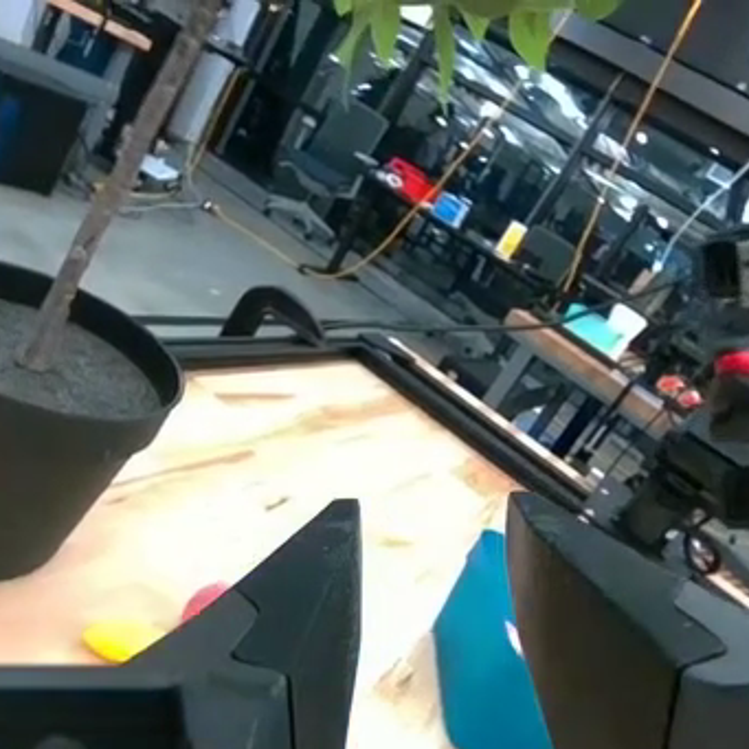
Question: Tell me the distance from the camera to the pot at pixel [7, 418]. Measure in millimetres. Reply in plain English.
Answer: The image puts the pot at a depth of 237 mm.

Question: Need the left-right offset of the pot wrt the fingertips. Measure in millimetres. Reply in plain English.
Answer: The left-right offset of the pot with respect to the end effector is 131 mm to the left.

